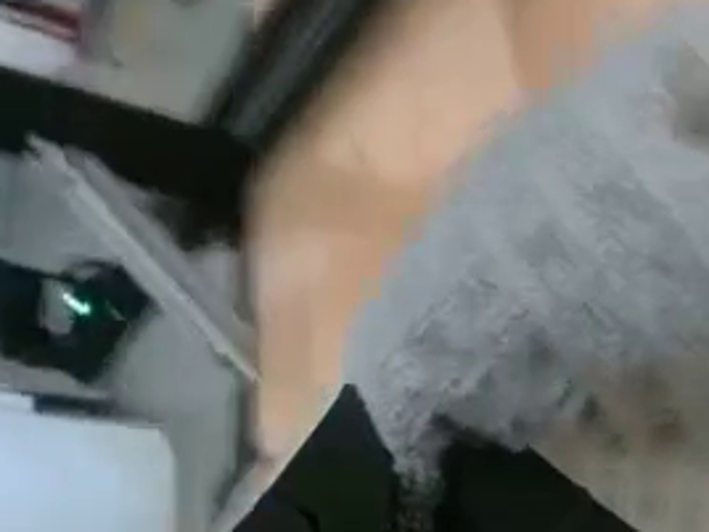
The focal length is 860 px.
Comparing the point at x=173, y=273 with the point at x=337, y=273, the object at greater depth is the point at x=173, y=273.
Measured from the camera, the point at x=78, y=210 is 41.8 cm away.
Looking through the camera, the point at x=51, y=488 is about 238.8 cm away.
